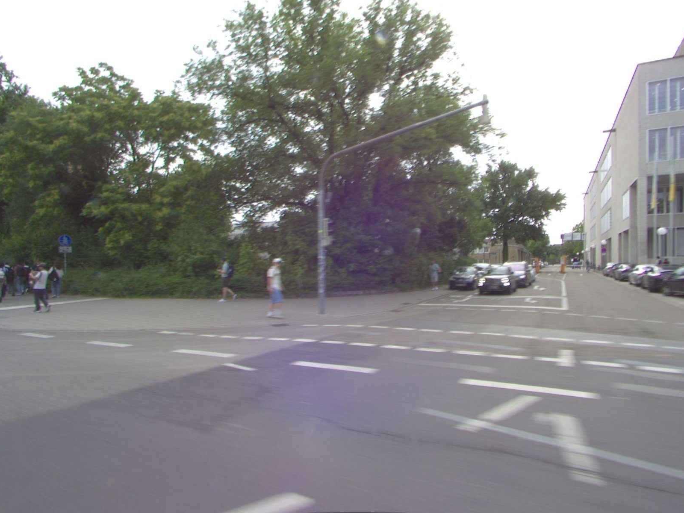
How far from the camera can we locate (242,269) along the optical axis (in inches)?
775

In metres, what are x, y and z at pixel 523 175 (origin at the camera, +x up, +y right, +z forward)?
(12.22, 28.44, 65.15)

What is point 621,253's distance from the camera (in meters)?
51.0

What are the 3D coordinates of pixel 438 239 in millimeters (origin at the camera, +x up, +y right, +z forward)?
(1384, 8288, 35846)

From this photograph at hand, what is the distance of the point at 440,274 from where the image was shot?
86.1ft

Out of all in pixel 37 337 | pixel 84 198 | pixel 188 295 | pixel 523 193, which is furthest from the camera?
pixel 523 193

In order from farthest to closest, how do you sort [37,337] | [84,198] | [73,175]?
[84,198] > [73,175] > [37,337]

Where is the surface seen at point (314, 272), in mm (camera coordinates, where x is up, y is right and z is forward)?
(-797, -1364, 21365)

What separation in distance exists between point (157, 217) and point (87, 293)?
502cm

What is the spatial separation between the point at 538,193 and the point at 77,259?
61.4m

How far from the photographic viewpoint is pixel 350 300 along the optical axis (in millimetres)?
19308

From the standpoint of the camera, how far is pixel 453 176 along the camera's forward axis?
971 inches

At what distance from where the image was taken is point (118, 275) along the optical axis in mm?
20360

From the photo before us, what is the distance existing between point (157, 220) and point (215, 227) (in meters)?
3.65

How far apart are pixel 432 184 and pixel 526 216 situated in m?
44.0

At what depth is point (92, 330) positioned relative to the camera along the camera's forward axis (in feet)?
37.0

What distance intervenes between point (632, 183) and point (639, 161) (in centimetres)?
443

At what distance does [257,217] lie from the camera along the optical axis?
24.3 meters

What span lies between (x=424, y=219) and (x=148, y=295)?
736 inches

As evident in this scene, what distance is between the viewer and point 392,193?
1018 inches

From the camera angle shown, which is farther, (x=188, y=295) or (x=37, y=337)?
(x=188, y=295)

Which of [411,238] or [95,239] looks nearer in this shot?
[411,238]

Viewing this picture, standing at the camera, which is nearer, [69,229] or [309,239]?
[309,239]
